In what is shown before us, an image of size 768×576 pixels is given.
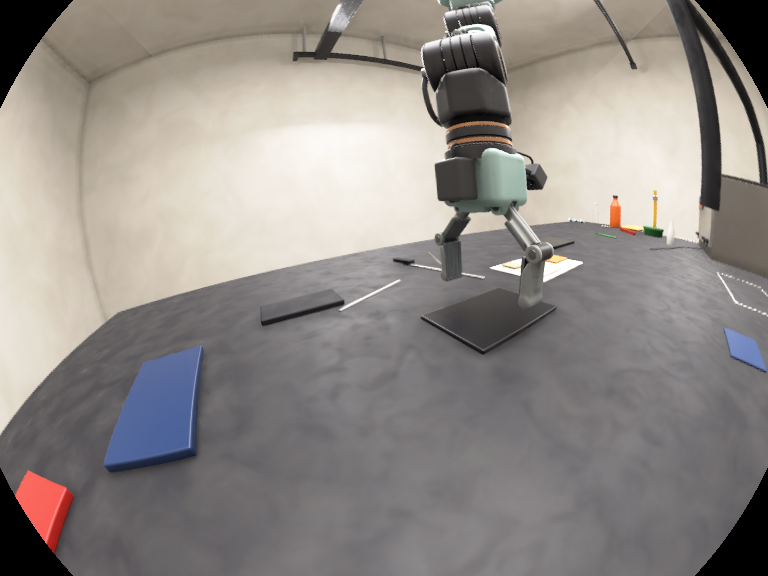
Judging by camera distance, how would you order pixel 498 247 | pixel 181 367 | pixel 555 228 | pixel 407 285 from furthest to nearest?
pixel 555 228 → pixel 498 247 → pixel 407 285 → pixel 181 367

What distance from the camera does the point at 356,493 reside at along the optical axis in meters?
0.092

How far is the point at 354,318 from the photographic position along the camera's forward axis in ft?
0.933

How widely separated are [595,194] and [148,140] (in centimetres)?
426.6

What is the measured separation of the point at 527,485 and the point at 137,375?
1.070ft

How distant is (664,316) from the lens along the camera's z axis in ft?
0.553

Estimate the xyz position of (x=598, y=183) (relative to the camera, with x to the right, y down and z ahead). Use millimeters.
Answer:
(2293, -1117, 1886)

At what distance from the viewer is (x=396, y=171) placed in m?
2.268

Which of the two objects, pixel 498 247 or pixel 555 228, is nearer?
pixel 498 247

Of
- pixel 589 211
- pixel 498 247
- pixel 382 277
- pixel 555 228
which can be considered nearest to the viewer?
pixel 382 277

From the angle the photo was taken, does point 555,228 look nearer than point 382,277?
No

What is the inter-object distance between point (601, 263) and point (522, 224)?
0.385 m

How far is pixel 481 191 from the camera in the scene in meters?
0.190

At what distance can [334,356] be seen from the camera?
21.2 cm

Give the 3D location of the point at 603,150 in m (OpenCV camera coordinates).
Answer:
(2.299, -1.440, 1.689)

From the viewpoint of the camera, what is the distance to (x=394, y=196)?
2.325m

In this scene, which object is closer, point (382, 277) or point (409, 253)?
point (382, 277)

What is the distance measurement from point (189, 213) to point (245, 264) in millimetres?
649

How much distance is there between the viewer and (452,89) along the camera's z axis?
16.6 cm

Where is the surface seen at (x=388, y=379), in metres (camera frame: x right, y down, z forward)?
(0.003, 0.066, 0.176)

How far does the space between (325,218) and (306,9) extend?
1958 mm

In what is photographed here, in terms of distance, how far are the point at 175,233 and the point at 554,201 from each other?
12.685ft

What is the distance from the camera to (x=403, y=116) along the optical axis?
2.145 meters
